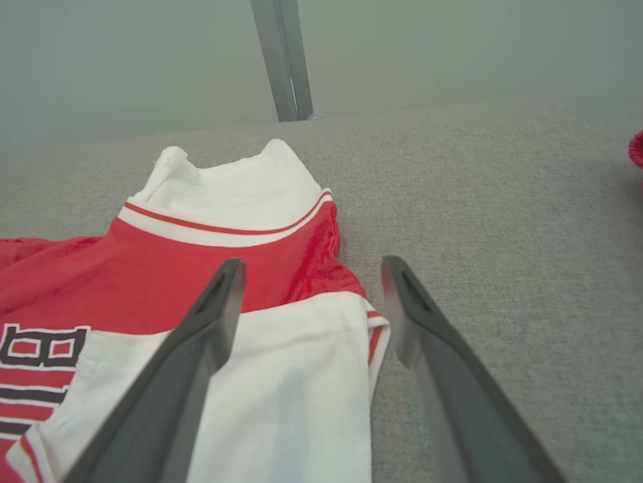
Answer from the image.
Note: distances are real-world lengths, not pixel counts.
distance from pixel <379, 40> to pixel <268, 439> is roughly 62.2 centimeters
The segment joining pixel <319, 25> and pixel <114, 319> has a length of 57.5 centimeters.
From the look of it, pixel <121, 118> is 72.1 centimeters from the camera.
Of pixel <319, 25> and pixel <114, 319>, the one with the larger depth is pixel <319, 25>.
